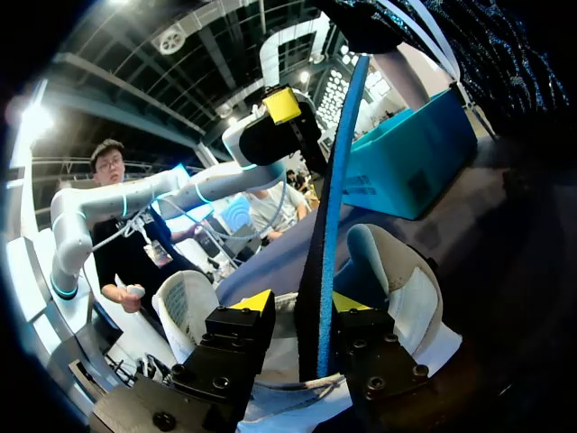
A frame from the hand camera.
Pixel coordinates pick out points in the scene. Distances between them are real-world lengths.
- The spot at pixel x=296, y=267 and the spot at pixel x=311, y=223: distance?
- Straight line: 26.4 cm.
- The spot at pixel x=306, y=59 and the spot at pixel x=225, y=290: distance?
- Straight line: 734.4 cm.
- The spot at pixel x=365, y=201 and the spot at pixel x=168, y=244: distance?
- Straight line: 83.1 cm.
